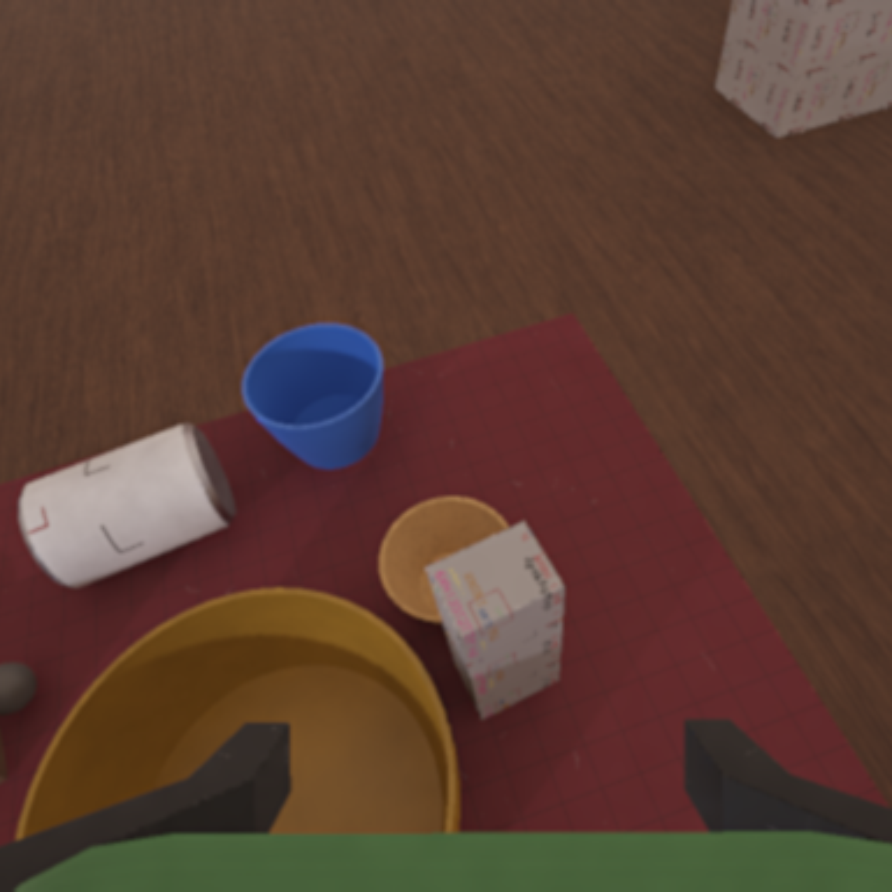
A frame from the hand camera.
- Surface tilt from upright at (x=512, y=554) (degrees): 90
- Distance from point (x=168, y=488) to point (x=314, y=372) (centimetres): 14.4
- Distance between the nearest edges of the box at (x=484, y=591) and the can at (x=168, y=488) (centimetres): 17.4
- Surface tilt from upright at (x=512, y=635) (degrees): 0
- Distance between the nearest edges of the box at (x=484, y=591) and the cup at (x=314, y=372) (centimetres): 15.3
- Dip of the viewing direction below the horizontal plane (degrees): 53
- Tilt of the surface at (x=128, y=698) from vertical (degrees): 4
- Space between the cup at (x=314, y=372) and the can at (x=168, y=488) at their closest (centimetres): 3.8
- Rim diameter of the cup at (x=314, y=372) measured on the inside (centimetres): 9.2
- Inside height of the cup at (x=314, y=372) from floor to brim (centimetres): 6.0
